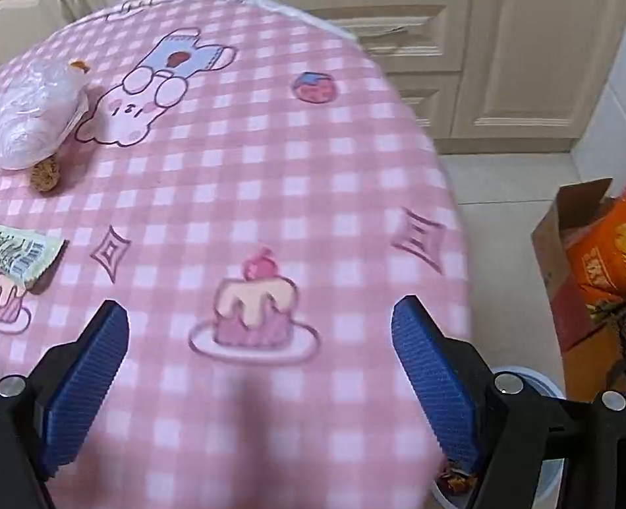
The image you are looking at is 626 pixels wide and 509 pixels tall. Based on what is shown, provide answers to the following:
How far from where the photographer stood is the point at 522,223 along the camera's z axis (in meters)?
0.960

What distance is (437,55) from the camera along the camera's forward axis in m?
0.763

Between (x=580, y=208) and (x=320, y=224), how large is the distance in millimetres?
885

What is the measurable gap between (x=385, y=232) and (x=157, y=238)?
0.113 meters

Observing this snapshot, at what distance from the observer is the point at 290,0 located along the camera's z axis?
0.660 meters

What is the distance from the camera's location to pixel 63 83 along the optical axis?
221 millimetres

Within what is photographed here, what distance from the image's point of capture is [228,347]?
16.7 cm

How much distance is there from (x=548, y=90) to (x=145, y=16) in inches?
36.03

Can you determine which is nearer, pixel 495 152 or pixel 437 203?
pixel 437 203

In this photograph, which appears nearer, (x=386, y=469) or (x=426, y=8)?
(x=386, y=469)

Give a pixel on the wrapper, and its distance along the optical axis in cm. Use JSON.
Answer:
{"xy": [18, 251], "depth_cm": 20.1}

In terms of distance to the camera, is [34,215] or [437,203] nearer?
[437,203]

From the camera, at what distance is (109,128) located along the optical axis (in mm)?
244

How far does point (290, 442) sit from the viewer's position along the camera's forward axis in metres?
0.146

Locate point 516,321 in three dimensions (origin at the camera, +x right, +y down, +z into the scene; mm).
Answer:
(474, 167, 855)

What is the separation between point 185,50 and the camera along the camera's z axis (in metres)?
0.277

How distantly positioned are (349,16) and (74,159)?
653 millimetres

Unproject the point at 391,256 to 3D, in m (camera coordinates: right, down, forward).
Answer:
(0.035, 0.001, 0.178)
